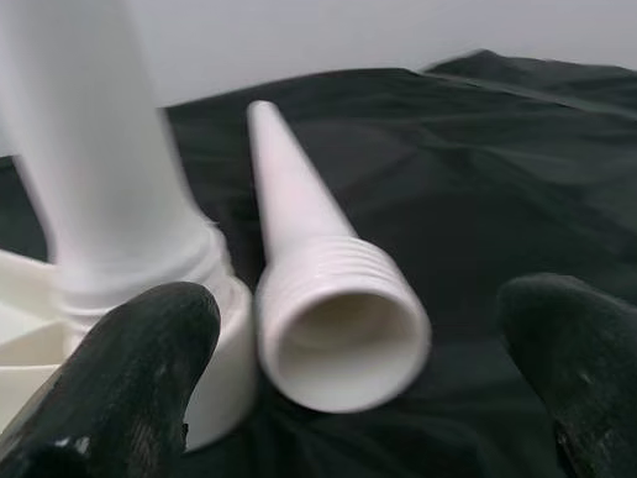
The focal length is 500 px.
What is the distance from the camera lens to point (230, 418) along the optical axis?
13.9 cm

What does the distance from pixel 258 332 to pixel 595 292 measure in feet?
0.295

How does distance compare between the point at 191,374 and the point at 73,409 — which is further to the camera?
the point at 191,374

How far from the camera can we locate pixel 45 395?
63 mm

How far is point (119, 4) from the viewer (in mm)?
110

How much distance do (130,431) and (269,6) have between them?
0.478m

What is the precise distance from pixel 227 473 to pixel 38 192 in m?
0.084

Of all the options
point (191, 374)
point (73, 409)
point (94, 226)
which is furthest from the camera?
point (94, 226)

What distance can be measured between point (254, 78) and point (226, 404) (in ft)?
1.355

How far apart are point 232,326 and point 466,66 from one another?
497mm

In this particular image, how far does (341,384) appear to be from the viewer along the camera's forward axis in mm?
144

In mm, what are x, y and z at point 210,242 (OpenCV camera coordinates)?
(-30, 1, 137)

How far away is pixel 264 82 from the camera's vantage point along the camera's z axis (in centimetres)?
50.4

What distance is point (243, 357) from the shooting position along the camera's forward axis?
5.49 inches

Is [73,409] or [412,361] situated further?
[412,361]

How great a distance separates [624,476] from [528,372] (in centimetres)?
2.9

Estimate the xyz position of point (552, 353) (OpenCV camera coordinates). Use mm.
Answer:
(38, 19, 80)

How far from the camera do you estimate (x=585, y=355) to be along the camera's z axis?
0.072m

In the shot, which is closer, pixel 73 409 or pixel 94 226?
pixel 73 409

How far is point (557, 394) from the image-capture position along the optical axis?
8.0 centimetres

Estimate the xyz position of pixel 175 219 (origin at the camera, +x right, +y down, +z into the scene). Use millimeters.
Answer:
(-36, -5, 127)

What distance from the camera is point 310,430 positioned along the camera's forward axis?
13.6 centimetres

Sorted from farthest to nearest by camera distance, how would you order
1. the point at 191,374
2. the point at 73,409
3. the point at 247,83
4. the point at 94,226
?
the point at 247,83 > the point at 94,226 > the point at 191,374 > the point at 73,409
